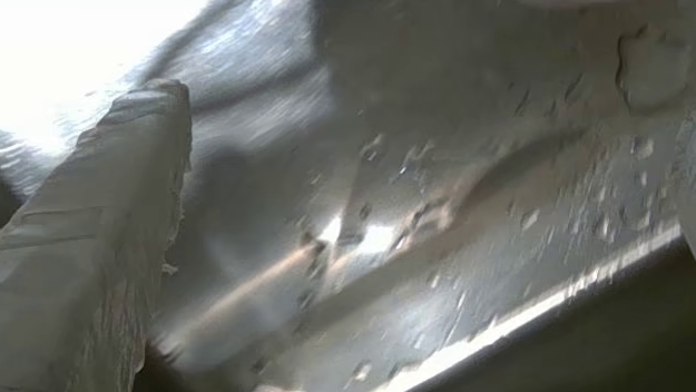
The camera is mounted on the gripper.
**Hey, which is nearer the camera, pixel (76,19) or pixel (521,238)? Tell me briefly.**
Pixel (76,19) is closest.

**how far between pixel (441,8) and pixel (76,19)
Tell me briefly.**
About 6.4in apart.

**Work out how far pixel (441,8) is from the camera's viewpoint. Tell me briefly.**
It's about 12.9in away.

**Compute the norm of the vector from pixel (521,238) to pixel (134,42). Tell me briefly.**
The distance is about 8.3in.

**Estimate how far from the lens pixel (473,7) is. Tell me briefly.**
Around 12.9in.

